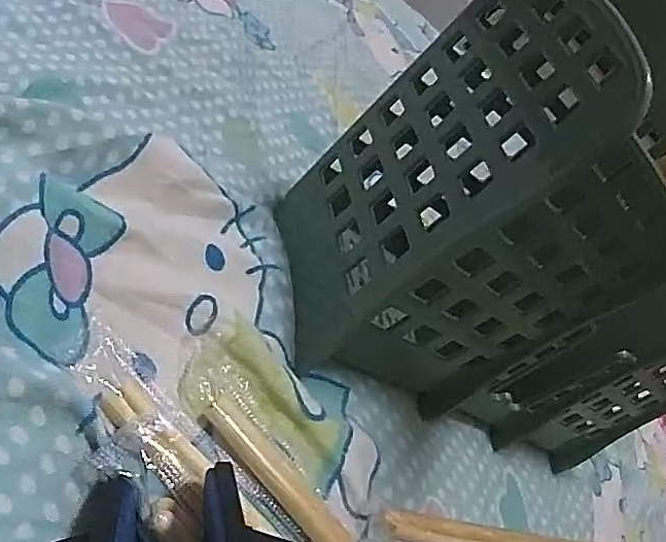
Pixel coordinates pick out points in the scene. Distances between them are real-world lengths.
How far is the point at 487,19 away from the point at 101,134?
0.113 m

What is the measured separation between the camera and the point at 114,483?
4.13 inches

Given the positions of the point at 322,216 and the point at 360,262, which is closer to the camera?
the point at 360,262

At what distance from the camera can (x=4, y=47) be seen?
15.7cm

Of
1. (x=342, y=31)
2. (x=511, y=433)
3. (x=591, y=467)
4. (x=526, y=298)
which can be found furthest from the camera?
(x=342, y=31)

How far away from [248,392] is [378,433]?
5.0cm

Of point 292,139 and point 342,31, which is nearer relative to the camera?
point 292,139

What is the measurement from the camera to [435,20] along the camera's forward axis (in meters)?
1.168

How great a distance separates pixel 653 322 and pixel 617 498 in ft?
0.580

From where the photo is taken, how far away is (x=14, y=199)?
12.9 centimetres

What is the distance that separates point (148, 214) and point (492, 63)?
10.1 cm

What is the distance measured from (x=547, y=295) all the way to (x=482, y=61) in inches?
2.56

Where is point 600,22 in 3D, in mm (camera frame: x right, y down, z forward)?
(68, -60, 136)

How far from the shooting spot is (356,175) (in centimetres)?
19.0

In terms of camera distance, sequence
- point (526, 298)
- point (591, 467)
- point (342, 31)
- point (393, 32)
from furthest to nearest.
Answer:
point (393, 32), point (342, 31), point (591, 467), point (526, 298)

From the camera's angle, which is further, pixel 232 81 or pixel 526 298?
pixel 232 81

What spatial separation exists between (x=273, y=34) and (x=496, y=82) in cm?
17.6

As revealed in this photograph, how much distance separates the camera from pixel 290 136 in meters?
0.248

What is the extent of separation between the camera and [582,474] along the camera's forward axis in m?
0.294

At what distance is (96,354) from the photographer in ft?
0.404

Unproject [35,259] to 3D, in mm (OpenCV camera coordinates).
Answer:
(-63, -3, 125)

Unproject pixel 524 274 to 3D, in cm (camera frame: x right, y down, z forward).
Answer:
(5.1, 0.0, 16.3)

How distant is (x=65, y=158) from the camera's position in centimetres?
14.9
